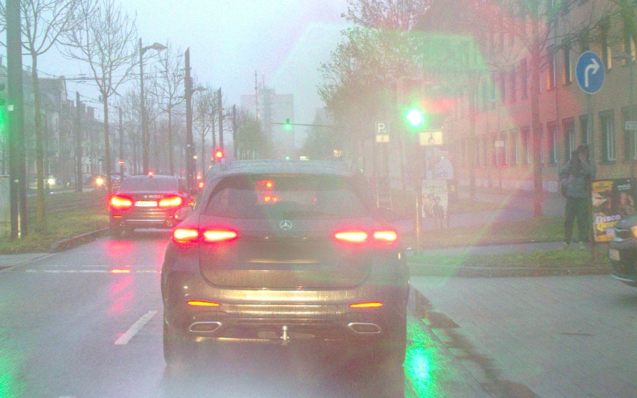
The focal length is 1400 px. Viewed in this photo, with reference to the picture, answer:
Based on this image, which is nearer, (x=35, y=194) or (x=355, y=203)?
(x=355, y=203)

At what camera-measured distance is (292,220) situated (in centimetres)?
968

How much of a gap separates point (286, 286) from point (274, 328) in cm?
30

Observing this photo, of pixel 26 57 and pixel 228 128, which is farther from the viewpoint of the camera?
pixel 26 57

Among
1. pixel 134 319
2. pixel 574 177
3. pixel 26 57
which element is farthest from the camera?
pixel 26 57

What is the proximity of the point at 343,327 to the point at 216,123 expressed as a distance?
5.42ft

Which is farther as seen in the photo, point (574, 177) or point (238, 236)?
point (574, 177)

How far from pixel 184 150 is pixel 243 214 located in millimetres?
600

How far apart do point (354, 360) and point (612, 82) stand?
35.7 ft

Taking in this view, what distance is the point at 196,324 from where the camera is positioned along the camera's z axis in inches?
378

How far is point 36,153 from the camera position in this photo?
2834 cm

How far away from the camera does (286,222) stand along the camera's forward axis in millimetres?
9733

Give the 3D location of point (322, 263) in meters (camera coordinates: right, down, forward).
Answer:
(0.03, 0.45, 9.67)

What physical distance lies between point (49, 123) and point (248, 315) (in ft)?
80.4

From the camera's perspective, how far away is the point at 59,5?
33.1m

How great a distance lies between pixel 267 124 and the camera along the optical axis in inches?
383

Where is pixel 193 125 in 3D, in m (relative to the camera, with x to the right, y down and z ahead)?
(-0.86, -0.50, 9.68)

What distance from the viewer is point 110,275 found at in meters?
9.68

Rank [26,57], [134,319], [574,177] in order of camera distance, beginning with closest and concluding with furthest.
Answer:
[134,319], [574,177], [26,57]

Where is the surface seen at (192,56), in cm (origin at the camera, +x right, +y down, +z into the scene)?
(-87, -98, 967)

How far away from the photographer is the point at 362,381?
9.70 meters

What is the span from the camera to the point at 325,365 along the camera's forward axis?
31.7 ft

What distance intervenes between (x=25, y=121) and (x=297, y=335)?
1987 centimetres
